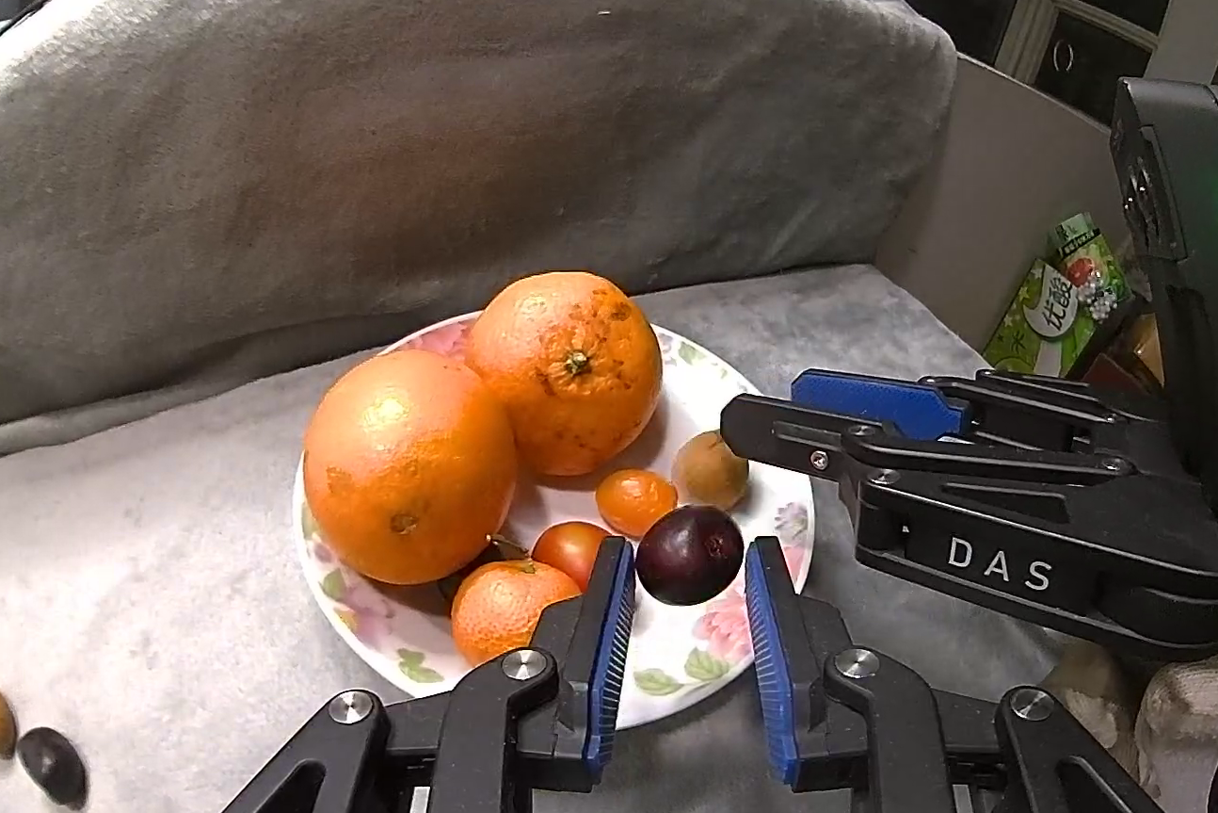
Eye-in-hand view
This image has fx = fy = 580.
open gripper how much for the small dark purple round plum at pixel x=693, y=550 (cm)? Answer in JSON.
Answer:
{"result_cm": 2.3}
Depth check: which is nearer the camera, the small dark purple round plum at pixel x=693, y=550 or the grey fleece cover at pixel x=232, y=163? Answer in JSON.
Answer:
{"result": "small dark purple round plum"}
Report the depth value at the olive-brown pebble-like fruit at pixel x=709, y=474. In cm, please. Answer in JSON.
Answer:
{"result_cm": 17.7}
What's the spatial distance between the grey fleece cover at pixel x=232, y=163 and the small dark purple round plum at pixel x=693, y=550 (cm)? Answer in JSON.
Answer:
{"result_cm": 21.1}
